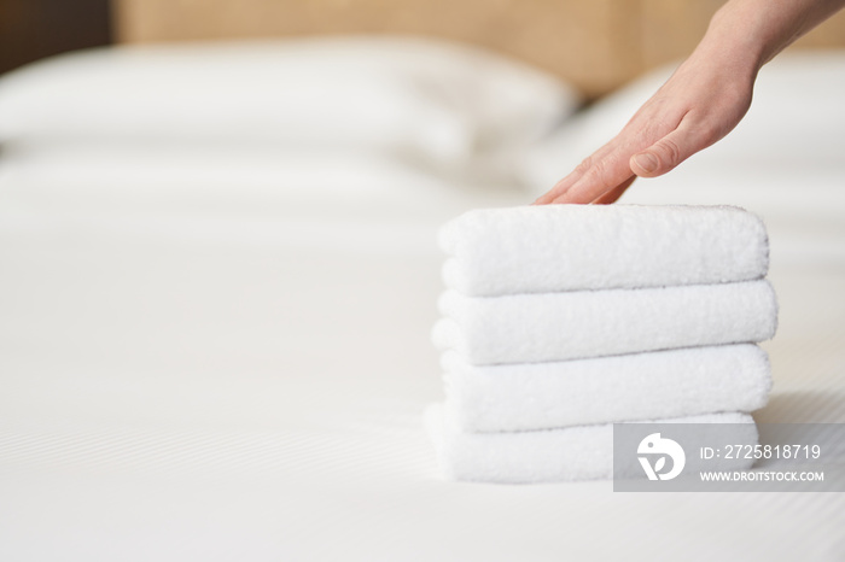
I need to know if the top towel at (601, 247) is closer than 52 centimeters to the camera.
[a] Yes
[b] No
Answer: b
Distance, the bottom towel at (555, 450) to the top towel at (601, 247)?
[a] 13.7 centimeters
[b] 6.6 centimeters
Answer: a
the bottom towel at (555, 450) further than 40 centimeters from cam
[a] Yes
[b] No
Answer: a
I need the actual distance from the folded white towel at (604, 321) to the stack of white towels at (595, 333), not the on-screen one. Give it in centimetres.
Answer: 0.9 centimeters
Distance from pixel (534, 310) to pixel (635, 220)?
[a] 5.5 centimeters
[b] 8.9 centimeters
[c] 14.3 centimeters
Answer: b
